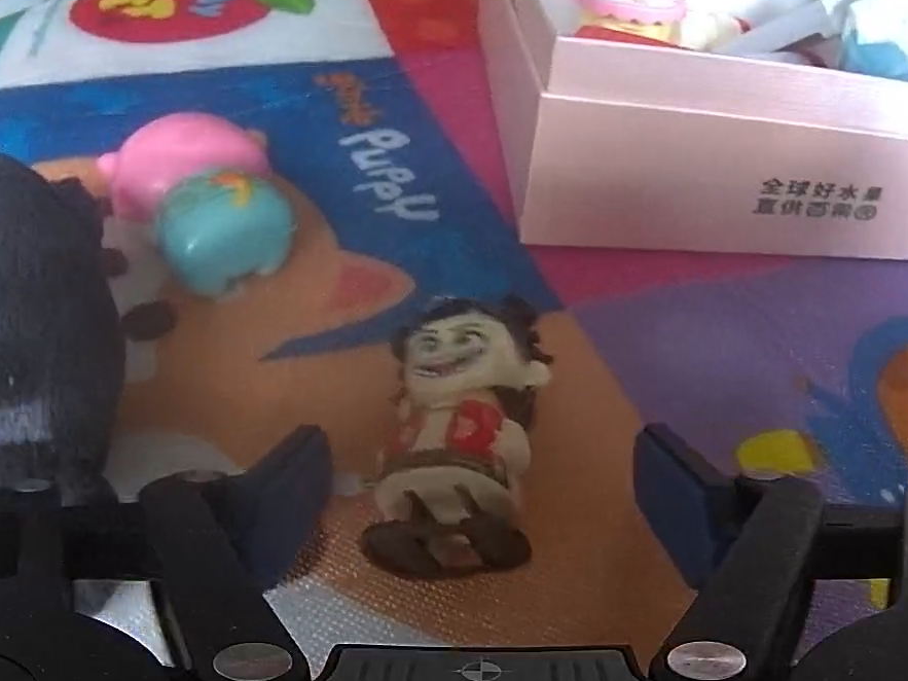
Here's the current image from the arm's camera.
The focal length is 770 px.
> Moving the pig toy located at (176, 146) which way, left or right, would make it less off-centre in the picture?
right
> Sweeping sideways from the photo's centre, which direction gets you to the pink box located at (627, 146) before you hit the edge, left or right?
right
